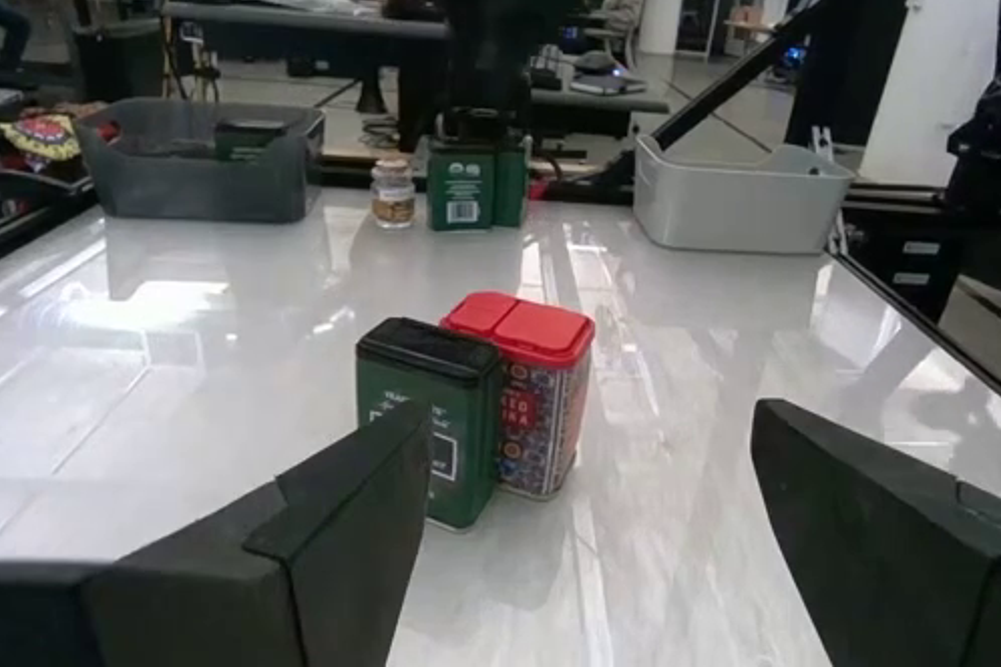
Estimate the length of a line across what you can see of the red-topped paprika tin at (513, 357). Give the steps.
Real span ~ 7.5 cm
Edge pixels: (497, 460), (523, 302)
Span in the image = sqrt((523 - 497)**2 + (460 - 302)**2) = 160 px
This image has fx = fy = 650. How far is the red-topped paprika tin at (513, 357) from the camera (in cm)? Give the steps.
Distance from the camera = focal length * real span / span in the image = 650 * 7.5 / 160 = 30.5 cm
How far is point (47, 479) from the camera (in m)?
0.302
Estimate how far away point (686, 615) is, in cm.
26.5
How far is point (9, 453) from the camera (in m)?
0.315
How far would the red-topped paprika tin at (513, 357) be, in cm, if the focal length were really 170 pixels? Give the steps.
Distance from the camera = focal length * real span / span in the image = 170 * 7.5 / 160 = 8.0 cm
